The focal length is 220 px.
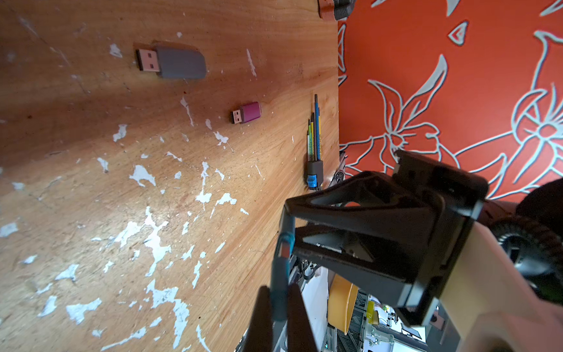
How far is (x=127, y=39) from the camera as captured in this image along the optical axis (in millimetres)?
130

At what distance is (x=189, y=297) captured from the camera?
196mm

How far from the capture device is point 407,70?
545 mm

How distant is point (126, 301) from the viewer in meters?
0.15

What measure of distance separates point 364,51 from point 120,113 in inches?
23.84

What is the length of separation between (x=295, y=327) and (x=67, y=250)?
0.13m

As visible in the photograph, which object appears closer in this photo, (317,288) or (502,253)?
(502,253)

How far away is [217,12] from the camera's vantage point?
0.614ft

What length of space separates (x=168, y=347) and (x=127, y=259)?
9.0 centimetres

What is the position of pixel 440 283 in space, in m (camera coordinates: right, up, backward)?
(0.112, -0.071, -0.155)

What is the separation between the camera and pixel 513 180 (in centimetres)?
54.4

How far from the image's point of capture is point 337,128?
1.905ft

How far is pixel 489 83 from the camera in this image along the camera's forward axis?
48.5cm

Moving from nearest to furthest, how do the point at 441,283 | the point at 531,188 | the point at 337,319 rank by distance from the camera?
the point at 441,283, the point at 531,188, the point at 337,319

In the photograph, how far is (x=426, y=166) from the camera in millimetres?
160

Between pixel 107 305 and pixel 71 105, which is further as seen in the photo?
pixel 107 305

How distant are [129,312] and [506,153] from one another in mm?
764

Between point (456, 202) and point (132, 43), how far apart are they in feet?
0.73

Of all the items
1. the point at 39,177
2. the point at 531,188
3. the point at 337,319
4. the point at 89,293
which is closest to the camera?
the point at 39,177

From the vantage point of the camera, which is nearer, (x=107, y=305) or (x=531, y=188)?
(x=107, y=305)

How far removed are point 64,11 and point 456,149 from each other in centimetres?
73.2

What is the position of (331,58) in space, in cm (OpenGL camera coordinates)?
(11.2, 24.5, -48.1)

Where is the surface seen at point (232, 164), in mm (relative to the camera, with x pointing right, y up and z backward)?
(-51, 11, -226)
